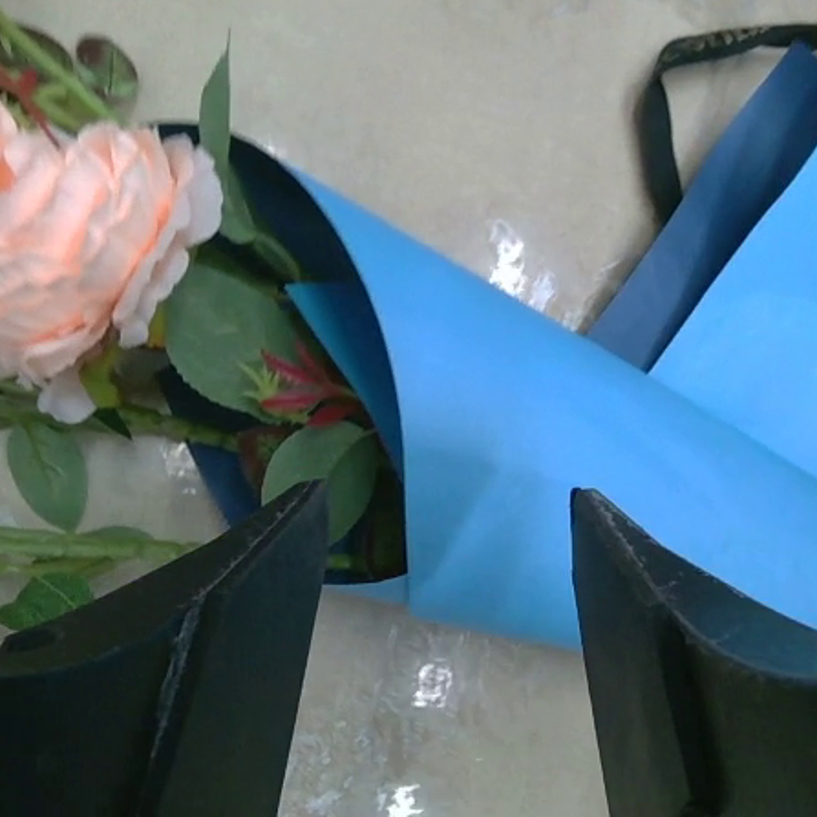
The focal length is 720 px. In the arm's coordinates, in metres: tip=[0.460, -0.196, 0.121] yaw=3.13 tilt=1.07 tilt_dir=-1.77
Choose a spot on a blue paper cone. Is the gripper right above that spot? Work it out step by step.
Blue paper cone: at (622, 452)
Spot straight below the gripper: (415, 506)
Gap right in the picture ≈ 0.065 m
Gap up in the picture ≈ 0.017 m
Picture right, in the arm's axes = (cos(yaw), sin(yaw)) = (cos(3.13), sin(3.13)) = (-1.000, 0.012)
Picture up, in the arm's axes = (-sin(yaw), cos(yaw)) = (-0.012, -1.000)
Move = gap right · picture right + gap up · picture up = 0.065 · (-1.000, 0.012) + 0.017 · (-0.012, -1.000) = (-0.065, -0.016) m
Target = tip + move = (0.460, -0.196) + (-0.065, -0.016) = (0.395, -0.212) m
Distance to move = √((-0.065)² + (-0.016)²) = 0.067 m
Lined up (within 0.02 m)? 0.067 ≥ 0.02, so no
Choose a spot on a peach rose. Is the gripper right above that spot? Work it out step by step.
Peach rose: at (55, 249)
Spot straight below the gripper: (415, 506)
Gap right in the picture ≈ -0.081 m
Gap up in the picture ≈ 0.051 m
Picture right, in the arm's axes = (cos(yaw), sin(yaw)) = (cos(3.13), sin(3.13)) = (-1.000, 0.012)
Picture up, in the arm's axes = (-sin(yaw), cos(yaw)) = (-0.012, -1.000)
Move = gap right · picture right + gap up · picture up = -0.081 · (-1.000, 0.012) + 0.051 · (-0.012, -1.000) = (0.080, -0.052) m
Target = tip + move = (0.460, -0.196) + (0.080, -0.052) = (0.540, -0.248) m
Distance to move = √(0.080² + (-0.052)²) = 0.095 m
Lined up (within 0.02 m)? 0.095 ≥ 0.02, so no
